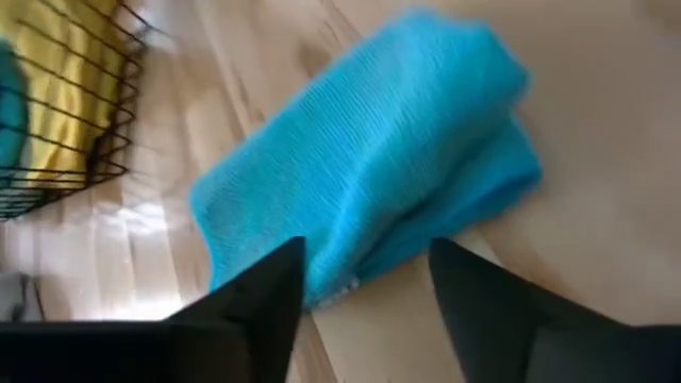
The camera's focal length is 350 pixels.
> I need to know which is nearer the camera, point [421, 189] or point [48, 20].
point [421, 189]
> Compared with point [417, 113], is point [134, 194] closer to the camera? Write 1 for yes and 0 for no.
0
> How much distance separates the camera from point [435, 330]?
0.140m
